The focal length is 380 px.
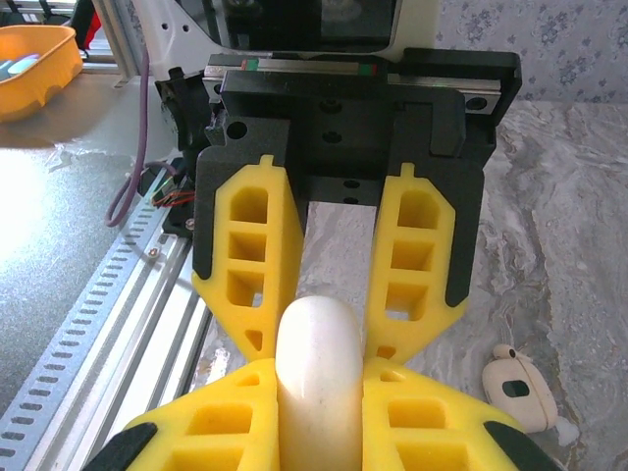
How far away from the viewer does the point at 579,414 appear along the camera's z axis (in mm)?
292

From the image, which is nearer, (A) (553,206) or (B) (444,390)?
(B) (444,390)

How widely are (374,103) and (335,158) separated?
0.093 feet

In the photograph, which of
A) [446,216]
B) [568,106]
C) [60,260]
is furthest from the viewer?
[568,106]

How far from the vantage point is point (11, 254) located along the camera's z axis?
41.5cm

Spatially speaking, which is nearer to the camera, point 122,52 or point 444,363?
point 444,363

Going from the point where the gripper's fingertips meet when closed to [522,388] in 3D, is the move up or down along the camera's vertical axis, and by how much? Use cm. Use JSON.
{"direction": "down", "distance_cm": 7.8}

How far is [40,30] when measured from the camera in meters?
0.69

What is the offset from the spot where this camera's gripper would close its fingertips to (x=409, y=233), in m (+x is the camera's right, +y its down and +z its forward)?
(0.024, -0.036, 0.010)

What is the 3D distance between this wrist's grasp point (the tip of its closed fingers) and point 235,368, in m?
0.25

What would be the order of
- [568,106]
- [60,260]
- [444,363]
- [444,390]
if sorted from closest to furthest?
[444,390]
[444,363]
[60,260]
[568,106]

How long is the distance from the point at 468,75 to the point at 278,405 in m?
0.11

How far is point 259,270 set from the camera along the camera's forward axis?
107mm

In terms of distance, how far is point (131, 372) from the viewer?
32.1cm

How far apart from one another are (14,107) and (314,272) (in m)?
0.55

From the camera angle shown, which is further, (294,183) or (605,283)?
(605,283)

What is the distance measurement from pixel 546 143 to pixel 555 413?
407mm

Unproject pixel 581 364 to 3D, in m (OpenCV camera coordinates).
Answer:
(0.224, 0.108, 0.319)

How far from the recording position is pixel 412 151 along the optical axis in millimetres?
106

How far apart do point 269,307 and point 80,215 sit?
44.2cm

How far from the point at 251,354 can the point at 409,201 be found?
62 mm

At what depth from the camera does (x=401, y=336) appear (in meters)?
0.10

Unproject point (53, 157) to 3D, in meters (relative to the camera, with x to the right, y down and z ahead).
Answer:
(-0.369, -0.111, 0.535)

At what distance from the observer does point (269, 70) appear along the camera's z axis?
116mm

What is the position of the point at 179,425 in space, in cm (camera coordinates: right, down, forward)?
(-2.4, 3.3, 6.7)

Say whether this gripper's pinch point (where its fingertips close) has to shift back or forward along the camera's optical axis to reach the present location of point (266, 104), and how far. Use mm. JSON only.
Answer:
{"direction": "forward", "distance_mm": 24}

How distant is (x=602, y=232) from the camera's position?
425mm
